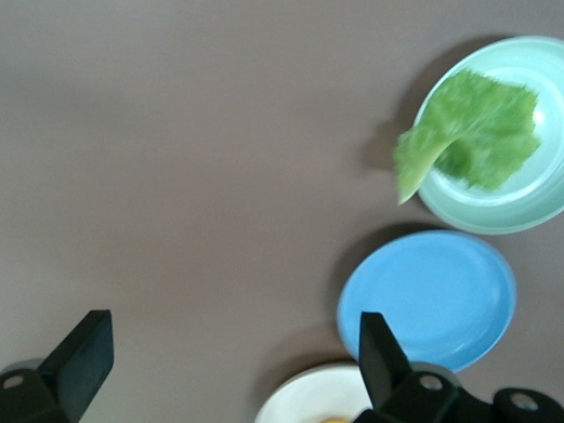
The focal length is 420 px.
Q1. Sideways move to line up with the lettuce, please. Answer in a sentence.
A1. Compared with the fingertips, the lettuce sits off to the side by 22.2 centimetres to the right.

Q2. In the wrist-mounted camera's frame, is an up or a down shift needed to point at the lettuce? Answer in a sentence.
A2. Aiming the end effector at the lettuce requires, in the camera image, a move up.

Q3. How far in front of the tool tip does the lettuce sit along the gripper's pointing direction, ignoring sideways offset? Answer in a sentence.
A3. In the gripper's forward direction, the gap from the tips to the lettuce measures 25.7 centimetres.

